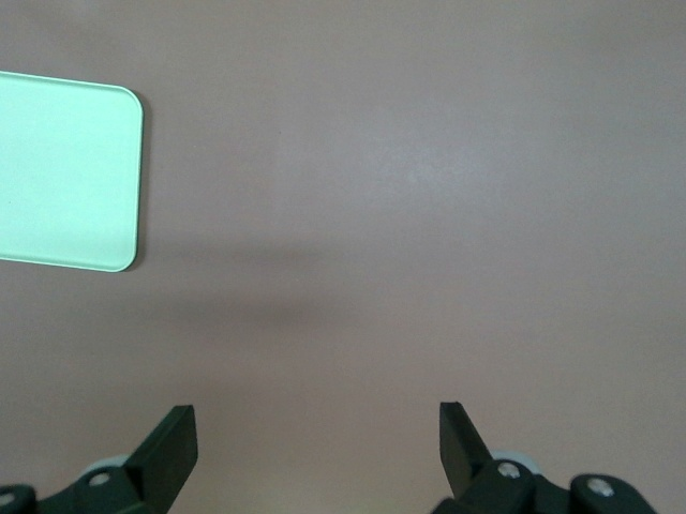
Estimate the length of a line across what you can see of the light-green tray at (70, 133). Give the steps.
True size ≈ 26.6 cm
Edge pixels: (63, 265), (72, 81)
Size in pixels = √((72 − 63)² + (265 − 81)²) = 184 px
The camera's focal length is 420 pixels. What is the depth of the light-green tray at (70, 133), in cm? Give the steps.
Depth = focal length × true size / size in pixels = 420 × 26.6 / 184 = 60.7 cm
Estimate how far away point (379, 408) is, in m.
0.65
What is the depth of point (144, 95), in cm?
58.6
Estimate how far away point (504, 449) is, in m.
0.66
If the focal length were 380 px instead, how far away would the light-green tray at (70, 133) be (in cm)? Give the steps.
Depth = focal length × true size / size in pixels = 380 × 26.6 / 184 = 54.9 cm
